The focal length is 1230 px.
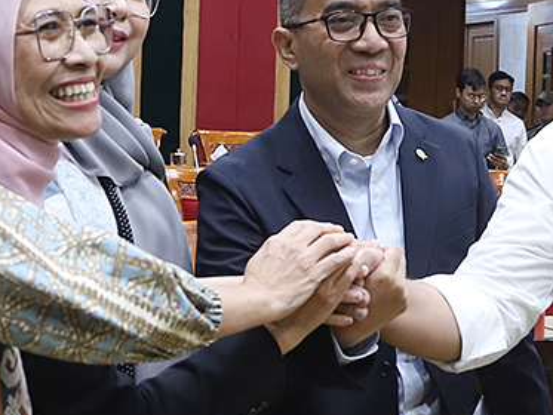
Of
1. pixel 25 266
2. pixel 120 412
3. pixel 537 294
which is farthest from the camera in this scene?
pixel 537 294

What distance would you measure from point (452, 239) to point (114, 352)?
98cm

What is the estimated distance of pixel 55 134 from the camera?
4.41 feet

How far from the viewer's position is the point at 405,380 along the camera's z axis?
73.8 inches

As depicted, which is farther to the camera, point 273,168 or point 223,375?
point 273,168

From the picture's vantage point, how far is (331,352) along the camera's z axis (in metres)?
1.56

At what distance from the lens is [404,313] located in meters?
1.66

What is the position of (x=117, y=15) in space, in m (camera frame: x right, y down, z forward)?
(-0.24, -0.29, 1.88)

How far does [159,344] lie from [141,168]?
581mm

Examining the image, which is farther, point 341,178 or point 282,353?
point 341,178

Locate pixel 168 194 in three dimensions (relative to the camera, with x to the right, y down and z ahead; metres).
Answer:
(-0.15, -0.02, 1.71)

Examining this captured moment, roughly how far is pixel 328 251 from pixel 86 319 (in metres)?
0.47

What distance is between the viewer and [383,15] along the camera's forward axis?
2.04 metres

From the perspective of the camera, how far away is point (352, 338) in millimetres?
1586

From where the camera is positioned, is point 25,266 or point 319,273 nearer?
point 25,266

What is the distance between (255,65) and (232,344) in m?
8.24

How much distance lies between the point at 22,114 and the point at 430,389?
2.81 feet

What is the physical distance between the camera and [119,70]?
6.18 feet

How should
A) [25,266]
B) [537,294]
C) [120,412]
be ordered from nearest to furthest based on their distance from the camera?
[25,266], [120,412], [537,294]

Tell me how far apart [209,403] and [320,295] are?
20 centimetres

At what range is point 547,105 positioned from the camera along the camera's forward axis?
10.8 m

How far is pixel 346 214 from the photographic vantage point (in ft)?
6.32

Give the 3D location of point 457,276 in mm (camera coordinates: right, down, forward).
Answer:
(270, 103, 1822)
